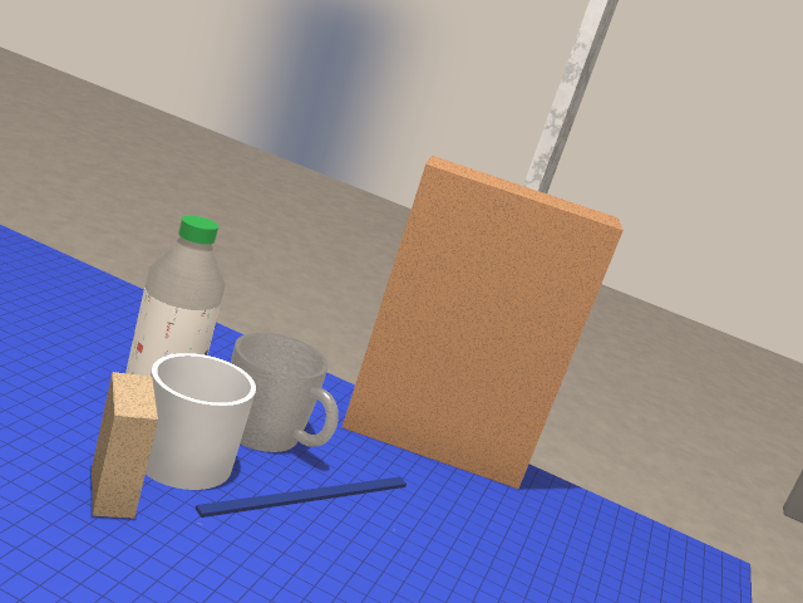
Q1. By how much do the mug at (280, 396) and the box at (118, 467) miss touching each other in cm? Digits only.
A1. 9.6

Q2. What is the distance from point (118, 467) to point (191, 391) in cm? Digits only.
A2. 12.6

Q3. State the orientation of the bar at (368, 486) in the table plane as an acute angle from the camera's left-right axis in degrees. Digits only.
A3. 37

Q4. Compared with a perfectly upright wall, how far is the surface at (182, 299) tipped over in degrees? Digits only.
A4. 0

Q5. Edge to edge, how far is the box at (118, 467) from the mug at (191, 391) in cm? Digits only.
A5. 0.6

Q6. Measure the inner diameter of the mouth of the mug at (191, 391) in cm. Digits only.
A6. 7.0

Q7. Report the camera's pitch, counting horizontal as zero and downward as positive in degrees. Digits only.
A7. 19

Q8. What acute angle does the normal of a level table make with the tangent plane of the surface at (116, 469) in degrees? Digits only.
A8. 0

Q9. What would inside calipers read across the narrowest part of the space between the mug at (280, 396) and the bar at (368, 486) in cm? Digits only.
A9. 3.6

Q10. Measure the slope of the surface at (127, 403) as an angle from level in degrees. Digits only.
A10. 0

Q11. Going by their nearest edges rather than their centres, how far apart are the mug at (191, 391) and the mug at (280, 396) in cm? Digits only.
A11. 1.3

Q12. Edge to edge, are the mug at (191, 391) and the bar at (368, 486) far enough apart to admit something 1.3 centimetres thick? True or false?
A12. True

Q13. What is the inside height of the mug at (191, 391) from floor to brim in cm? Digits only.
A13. 6.6

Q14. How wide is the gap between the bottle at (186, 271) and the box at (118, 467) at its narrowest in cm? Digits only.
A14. 9.6

